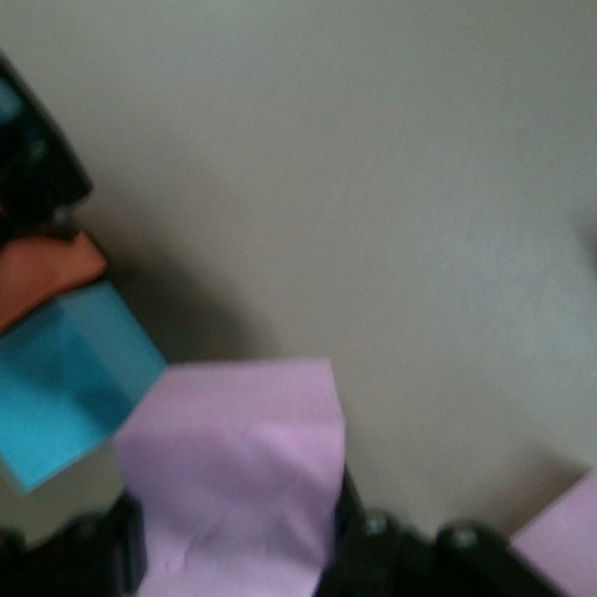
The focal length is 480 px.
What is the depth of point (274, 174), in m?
0.229
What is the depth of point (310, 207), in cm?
23.1
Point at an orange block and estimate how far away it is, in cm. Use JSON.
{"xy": [5, 285], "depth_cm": 18.8}
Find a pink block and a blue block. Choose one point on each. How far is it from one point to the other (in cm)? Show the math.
Pink block: pixel (229, 450), depth ≈ 11.5 cm
Blue block: pixel (55, 386), depth ≈ 19.1 cm
Gap across the image ≈ 7.7 cm
Depth gap = 19.1 − 11.5 = 7.6 cm
Distance = √(gap across the image² + depth gap²) = √(7.7² + 7.6²) = 10.8 cm
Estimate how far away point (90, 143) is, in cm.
23.3
